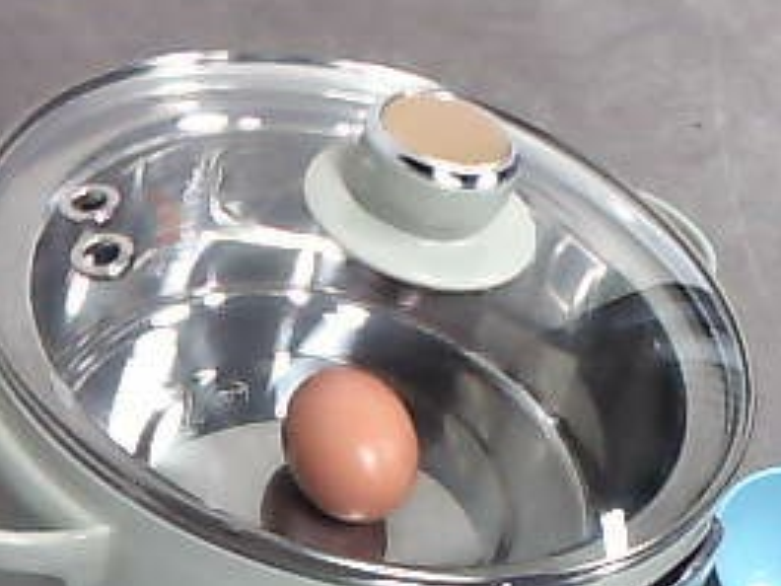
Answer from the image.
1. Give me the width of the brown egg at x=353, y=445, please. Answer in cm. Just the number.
4.2
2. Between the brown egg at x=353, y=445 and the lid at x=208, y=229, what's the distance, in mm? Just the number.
94
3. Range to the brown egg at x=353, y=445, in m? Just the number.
0.432
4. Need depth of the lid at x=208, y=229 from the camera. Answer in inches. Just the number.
18.0
